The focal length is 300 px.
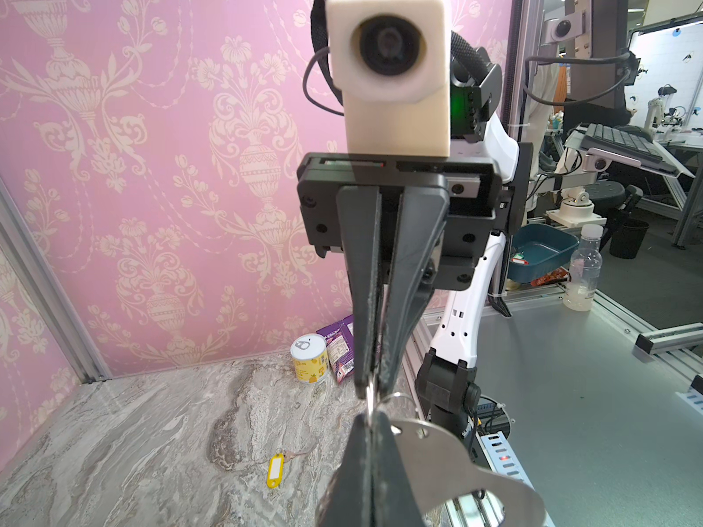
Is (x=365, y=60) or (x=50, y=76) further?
(x=50, y=76)

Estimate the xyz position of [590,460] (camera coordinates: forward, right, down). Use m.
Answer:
(0.430, 0.366, 0.281)

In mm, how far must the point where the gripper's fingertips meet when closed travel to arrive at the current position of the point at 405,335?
34

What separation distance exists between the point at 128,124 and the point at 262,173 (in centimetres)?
24.2

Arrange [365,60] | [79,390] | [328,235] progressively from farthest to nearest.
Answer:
[79,390] → [328,235] → [365,60]

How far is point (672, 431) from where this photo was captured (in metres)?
0.45

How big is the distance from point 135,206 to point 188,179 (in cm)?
12.1

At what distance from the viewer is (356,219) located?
0.414ft

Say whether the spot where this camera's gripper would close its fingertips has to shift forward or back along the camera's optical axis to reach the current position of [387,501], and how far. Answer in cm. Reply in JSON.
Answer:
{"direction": "back", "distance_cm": 3.3}

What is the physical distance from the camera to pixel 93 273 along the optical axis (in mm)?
682

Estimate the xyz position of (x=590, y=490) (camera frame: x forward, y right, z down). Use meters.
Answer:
(0.399, 0.338, 0.300)

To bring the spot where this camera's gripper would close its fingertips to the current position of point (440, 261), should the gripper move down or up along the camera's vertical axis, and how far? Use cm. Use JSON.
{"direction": "up", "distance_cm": 5.1}

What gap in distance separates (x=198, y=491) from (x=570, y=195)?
1413mm

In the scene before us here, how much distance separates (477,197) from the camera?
0.480ft

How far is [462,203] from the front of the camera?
0.15m

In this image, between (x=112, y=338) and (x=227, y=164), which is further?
(x=112, y=338)

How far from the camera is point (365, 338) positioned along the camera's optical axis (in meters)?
0.11

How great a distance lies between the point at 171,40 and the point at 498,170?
62.7 cm

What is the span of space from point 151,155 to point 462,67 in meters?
0.60

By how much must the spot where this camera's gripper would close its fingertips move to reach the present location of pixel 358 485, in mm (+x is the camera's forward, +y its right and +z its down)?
(-28, -4, -3)

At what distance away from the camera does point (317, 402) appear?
1.936 feet

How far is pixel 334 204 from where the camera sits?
0.14m

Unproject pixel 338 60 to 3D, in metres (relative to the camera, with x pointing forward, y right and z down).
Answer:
(0.095, -0.004, -0.061)

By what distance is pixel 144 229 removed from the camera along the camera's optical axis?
0.65 m

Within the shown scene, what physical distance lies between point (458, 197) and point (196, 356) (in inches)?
32.47

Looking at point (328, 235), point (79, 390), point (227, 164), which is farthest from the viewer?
point (79, 390)
